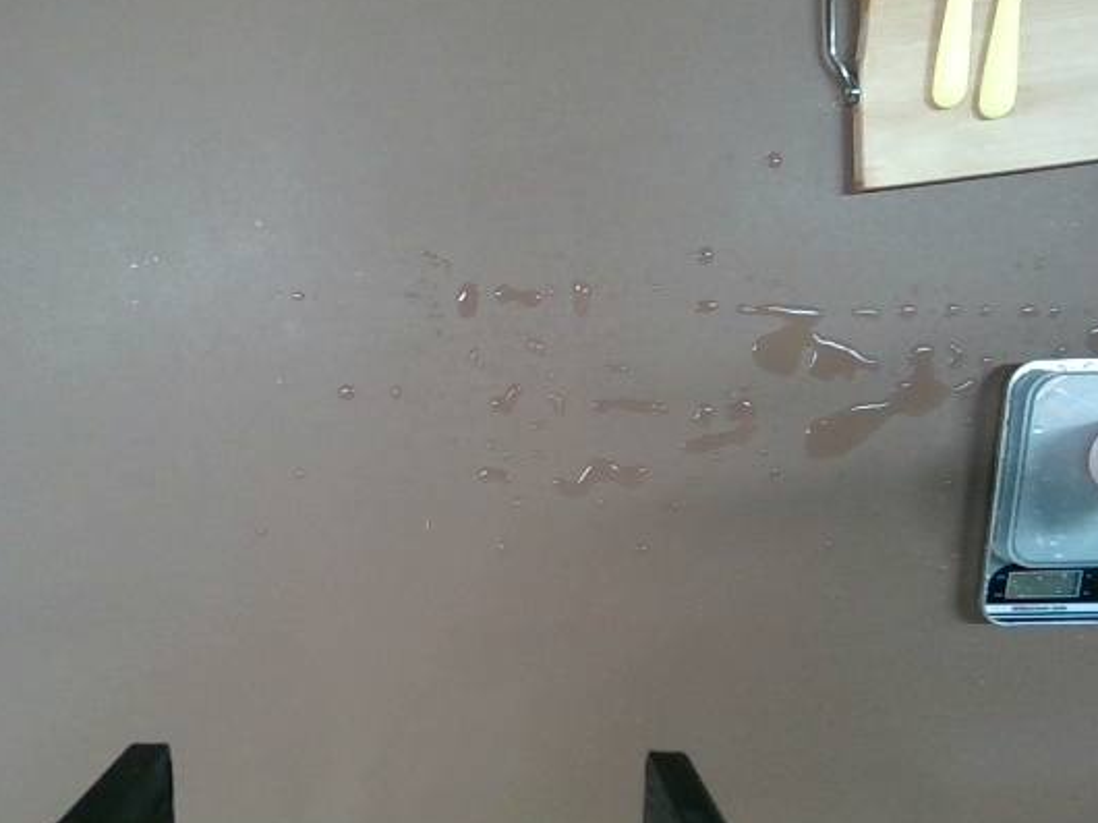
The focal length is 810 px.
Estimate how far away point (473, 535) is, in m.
0.639
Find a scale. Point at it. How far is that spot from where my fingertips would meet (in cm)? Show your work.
Where the fingertips would meet: pixel (409, 795), depth ~ 16.4 cm
Scale: pixel (1036, 504), depth ~ 57.7 cm
Ahead = object depth - fingertip depth = 57.7 - 16.4 = 41.3 cm
Right of the fingertips ~ 42.8 cm
Down from the fingertips ~ -5.3 cm
Distance = sqrt(ahead**2 + right**2 + down**2) = sqrt(41.3**2 + 42.8**2 + (-5.3)**2) = 59.7 cm
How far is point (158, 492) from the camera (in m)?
0.640
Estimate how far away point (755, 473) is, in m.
0.618
